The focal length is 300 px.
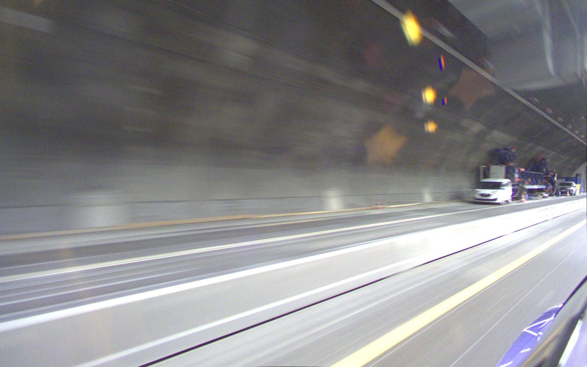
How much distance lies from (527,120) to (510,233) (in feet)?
75.4

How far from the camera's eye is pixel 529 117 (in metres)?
25.4

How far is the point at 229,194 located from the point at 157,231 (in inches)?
133

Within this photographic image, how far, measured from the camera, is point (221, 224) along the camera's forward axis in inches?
389

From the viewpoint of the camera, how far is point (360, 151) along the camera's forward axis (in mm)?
16171

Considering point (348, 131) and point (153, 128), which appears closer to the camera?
point (153, 128)

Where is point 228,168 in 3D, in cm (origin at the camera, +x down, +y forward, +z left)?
(-40, 1139, 230)

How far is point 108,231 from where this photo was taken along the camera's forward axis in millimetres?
8430

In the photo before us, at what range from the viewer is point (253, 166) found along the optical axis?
12.1m

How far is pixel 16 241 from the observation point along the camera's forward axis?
22.9 ft

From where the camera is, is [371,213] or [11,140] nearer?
[11,140]

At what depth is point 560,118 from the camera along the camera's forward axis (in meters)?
28.6

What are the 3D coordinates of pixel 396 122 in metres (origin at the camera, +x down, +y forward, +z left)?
(-3.03, 16.67, -5.86)

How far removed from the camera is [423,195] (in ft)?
68.9

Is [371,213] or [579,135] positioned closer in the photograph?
[371,213]

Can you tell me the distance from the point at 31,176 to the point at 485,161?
3224cm

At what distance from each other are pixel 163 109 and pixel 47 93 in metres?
2.79

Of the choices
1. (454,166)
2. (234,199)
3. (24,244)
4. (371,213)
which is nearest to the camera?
(24,244)

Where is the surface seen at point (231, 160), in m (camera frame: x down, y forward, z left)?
(-0.71, 11.45, 2.17)

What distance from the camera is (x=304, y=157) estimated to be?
13743mm

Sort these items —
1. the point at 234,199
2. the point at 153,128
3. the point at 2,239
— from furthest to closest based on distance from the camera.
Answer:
the point at 234,199 > the point at 153,128 > the point at 2,239

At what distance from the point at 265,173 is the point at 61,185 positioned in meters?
6.76

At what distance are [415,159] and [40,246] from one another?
19417 millimetres
